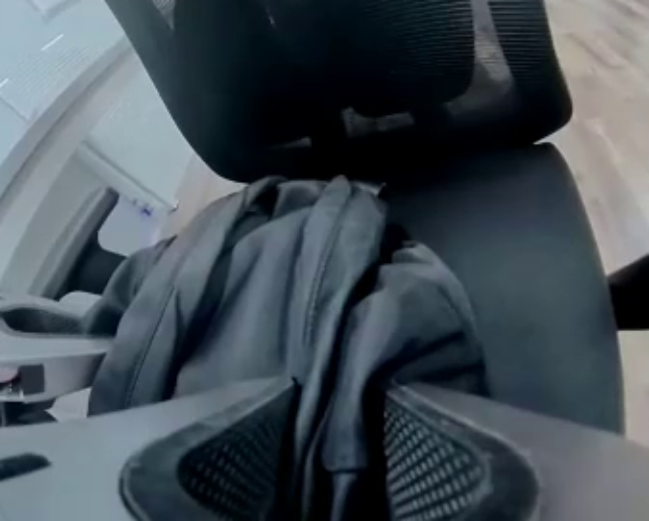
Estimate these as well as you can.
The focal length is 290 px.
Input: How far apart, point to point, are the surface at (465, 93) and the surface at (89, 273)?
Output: 17.5 inches.
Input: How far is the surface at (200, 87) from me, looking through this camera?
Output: 12.4 inches.
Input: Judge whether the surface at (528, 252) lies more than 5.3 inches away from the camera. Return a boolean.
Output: True
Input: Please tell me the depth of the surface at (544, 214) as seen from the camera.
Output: 9.3 inches.
